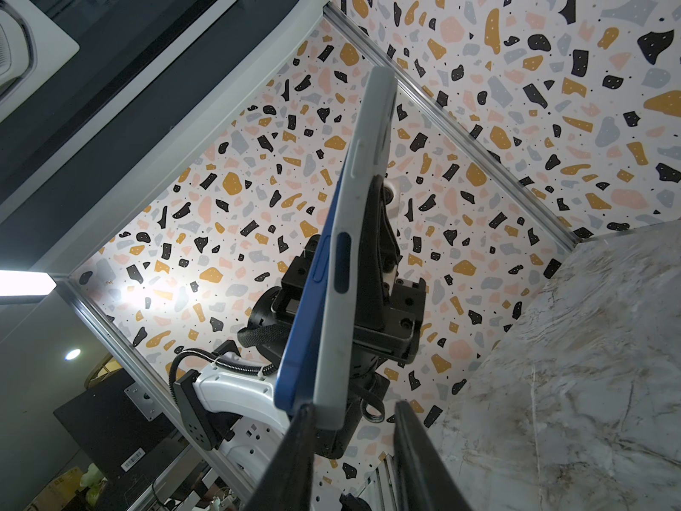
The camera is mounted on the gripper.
- How far into the scene is the blue phone near 306,331, counting from the camera?
A. 111 millimetres
B. 18 millimetres
C. 61 millimetres
D. 33 millimetres
- A
- Quick one: depth of the case near 341,309?
A. 189 millimetres
B. 101 millimetres
C. 55 millimetres
- B
- What distance is the spot at pixel 541,333 from the camera at?
A. 585 millimetres
B. 345 millimetres
- A
- Can you estimate how far the blue phone near 306,331 is from the case near 341,309? Measure in millimetres.
- 19 millimetres.
